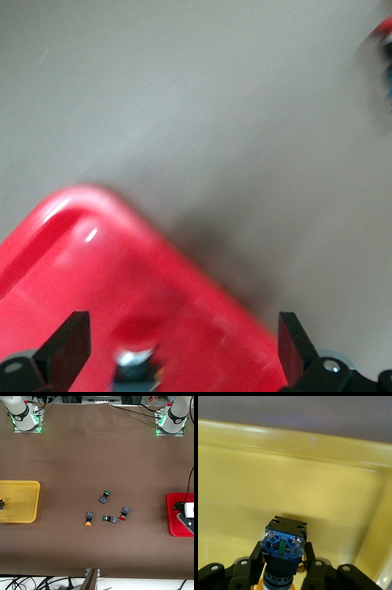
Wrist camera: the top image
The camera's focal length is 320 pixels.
[INFO] the red-capped button at pixel x=136, y=347 target offset from the fingertips: left 4.3 cm / down 5.8 cm / forward 7.3 cm
